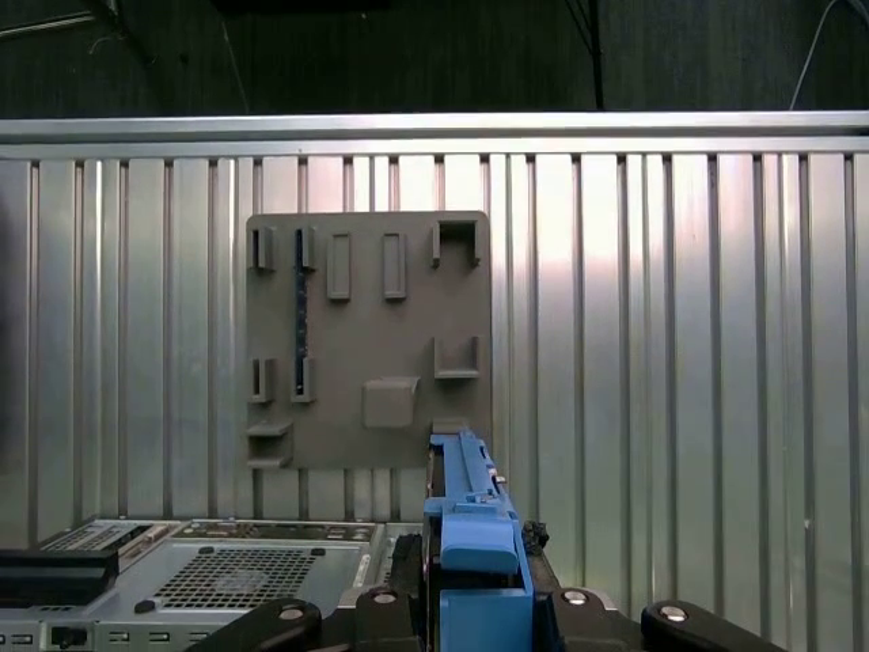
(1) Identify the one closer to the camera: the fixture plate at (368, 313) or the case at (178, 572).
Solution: case
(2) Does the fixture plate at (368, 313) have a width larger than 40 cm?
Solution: no
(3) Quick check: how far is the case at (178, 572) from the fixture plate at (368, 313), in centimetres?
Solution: 23.1
